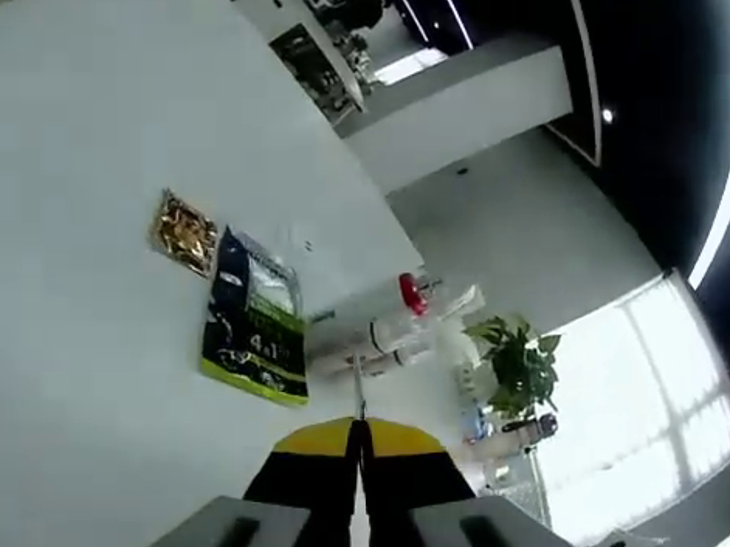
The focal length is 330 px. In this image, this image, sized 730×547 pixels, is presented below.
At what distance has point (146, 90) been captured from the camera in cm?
23.7

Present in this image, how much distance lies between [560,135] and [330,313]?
12.263 feet

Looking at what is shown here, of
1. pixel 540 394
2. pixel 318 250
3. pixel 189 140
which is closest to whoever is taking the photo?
pixel 189 140

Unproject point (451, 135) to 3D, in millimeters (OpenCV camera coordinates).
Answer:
(740, -1162, 2534)

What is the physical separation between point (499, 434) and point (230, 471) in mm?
875

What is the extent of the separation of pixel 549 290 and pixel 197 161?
8.810 feet

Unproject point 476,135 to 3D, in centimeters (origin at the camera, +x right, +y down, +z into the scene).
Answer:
(96.9, -118.4, 253.7)

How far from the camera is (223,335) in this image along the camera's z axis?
233 mm

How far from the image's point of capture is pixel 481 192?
3.181m

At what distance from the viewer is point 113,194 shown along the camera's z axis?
7.13 inches

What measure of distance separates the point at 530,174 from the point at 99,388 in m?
3.616

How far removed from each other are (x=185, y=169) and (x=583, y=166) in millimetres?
3630

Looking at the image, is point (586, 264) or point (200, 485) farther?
point (586, 264)

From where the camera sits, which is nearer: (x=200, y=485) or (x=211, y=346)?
(x=200, y=485)

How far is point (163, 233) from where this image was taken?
0.216 meters

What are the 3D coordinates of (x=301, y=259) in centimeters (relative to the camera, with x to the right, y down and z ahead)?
(-8.0, -1.7, 40.7)

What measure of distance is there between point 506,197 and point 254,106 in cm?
305.2

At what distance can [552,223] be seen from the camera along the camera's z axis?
2.630 metres

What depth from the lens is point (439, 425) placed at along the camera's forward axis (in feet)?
2.130

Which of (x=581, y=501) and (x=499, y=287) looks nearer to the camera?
(x=581, y=501)

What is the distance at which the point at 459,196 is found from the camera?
10.843ft

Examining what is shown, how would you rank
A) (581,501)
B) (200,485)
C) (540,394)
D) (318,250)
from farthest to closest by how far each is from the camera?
1. (581,501)
2. (540,394)
3. (318,250)
4. (200,485)

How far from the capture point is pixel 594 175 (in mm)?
2619
